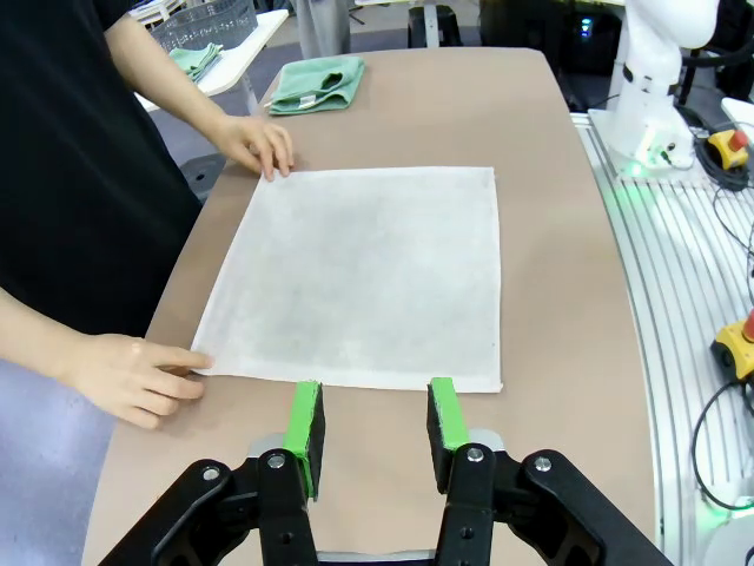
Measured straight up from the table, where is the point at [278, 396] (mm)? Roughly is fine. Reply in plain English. Its height is 0 millimetres.
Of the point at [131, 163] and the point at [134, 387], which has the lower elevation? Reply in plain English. It's the point at [134, 387].
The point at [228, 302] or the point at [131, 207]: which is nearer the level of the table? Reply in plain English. The point at [228, 302] is lower.
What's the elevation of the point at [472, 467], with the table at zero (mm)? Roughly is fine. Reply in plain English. It's 293 millimetres up.
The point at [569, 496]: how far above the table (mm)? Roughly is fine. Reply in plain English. It's 299 millimetres up.
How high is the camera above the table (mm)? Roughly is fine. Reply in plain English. The camera is at 402 millimetres.
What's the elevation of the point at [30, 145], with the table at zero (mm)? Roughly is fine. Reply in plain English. It's 271 millimetres up.
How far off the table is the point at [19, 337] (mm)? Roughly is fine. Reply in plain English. Its height is 156 millimetres.
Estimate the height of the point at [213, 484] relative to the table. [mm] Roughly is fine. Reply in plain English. It's 307 millimetres up.
